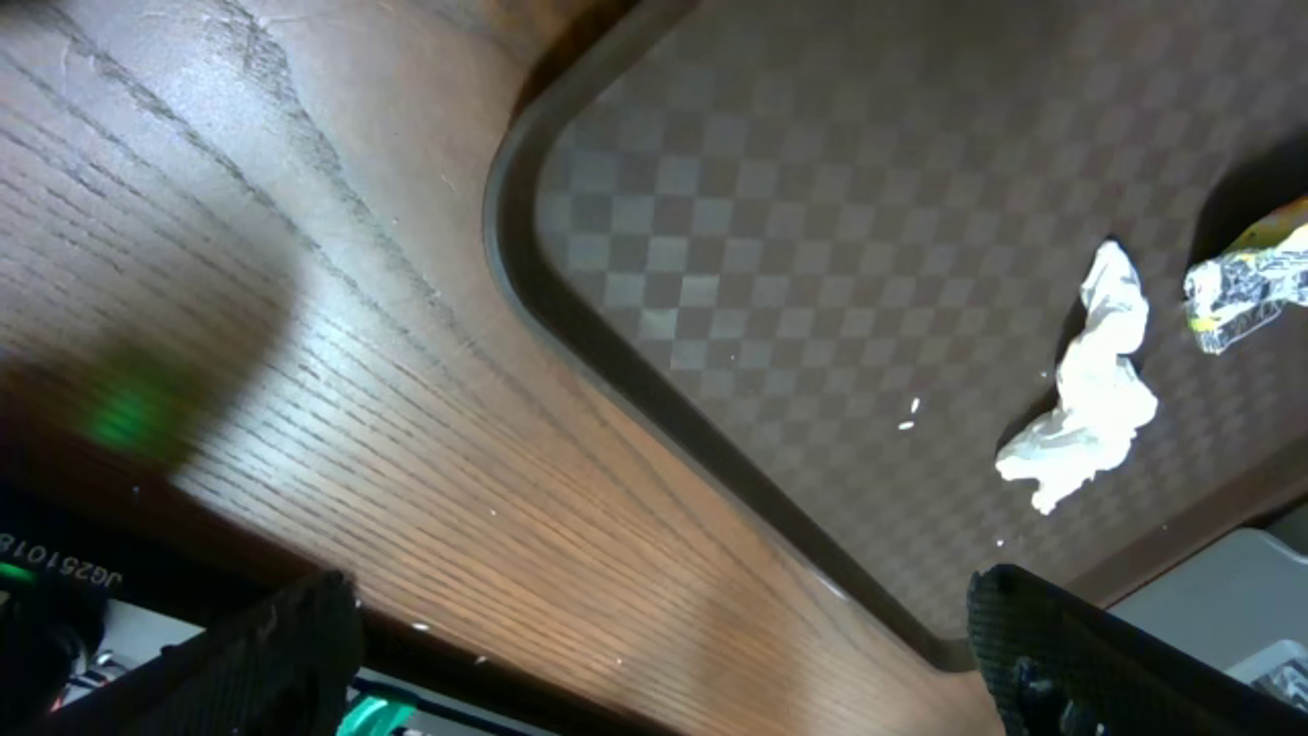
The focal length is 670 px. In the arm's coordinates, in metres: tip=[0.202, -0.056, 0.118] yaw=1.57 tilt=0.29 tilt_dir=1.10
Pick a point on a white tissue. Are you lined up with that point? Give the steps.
White tissue: pixel (1073, 442)
Going straight down, the gripper lands at: (545, 252)
Offset right in the image ≈ 0.218 m
Offset up in the image ≈ -0.103 m
Image right, in the arm's axes = (cos(yaw), sin(yaw)) = (cos(1.57), sin(1.57)) = (0.001, 1.000)
Image up, in the arm's axes = (-sin(yaw), cos(yaw)) = (-1.000, 0.001)
Move = offset right × image right + offset up × image up = 0.218 × (0.001, 1.000) + (-0.103) × (-1.000, 0.001) = (0.103, 0.218) m
New position = tip + move = (0.202, -0.056) + (0.103, 0.218) = (0.305, 0.162) m
Distance to move = √(0.103² + 0.218²) = 0.241 m
Lined up (within 0.02 m)? 0.241 ≥ 0.02, so no
